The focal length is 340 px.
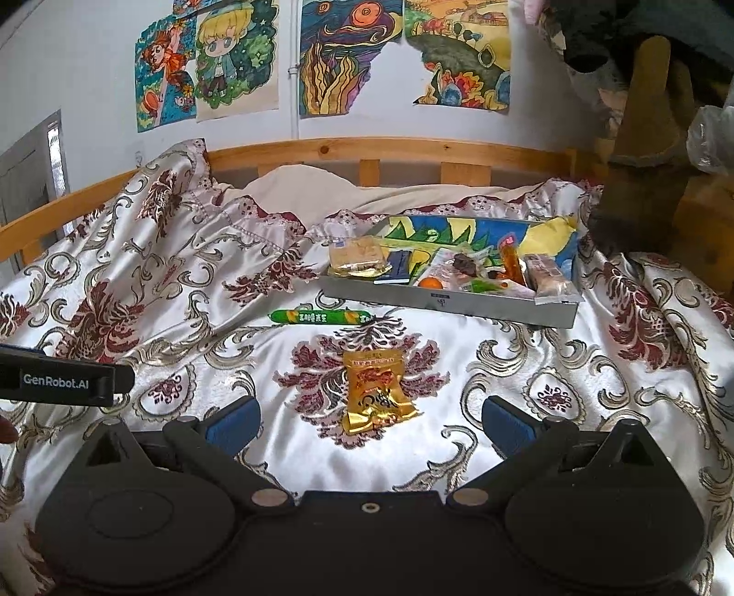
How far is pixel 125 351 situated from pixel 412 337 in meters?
0.341

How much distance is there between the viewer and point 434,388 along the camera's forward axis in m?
0.326

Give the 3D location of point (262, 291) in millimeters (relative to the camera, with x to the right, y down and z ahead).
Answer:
(-161, -37, 490)

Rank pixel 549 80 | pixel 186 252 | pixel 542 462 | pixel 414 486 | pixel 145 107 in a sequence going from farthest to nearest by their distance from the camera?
pixel 145 107, pixel 549 80, pixel 186 252, pixel 414 486, pixel 542 462

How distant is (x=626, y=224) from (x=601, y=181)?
258mm

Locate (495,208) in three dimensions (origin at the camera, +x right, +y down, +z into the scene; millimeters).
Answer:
(244, -214, 625)

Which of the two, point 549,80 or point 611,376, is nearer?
point 611,376

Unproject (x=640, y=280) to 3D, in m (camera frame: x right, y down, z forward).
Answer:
(0.352, -0.047, 0.346)

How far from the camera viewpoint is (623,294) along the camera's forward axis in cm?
34.9

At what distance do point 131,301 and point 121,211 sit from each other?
0.209 meters

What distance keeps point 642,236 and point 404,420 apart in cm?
41.9

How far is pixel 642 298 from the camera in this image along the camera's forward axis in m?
0.326

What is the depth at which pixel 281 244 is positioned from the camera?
62.2 cm

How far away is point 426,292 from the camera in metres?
0.417

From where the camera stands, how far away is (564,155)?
663 millimetres

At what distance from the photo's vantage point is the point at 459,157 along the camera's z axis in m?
0.708

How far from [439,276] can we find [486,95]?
0.554 meters

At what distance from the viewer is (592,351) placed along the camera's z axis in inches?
13.02

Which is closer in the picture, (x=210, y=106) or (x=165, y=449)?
(x=165, y=449)

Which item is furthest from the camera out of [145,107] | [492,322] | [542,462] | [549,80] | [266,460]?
[145,107]

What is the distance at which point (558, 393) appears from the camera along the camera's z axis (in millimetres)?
297

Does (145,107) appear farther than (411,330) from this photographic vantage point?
Yes

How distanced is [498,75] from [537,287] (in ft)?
2.064
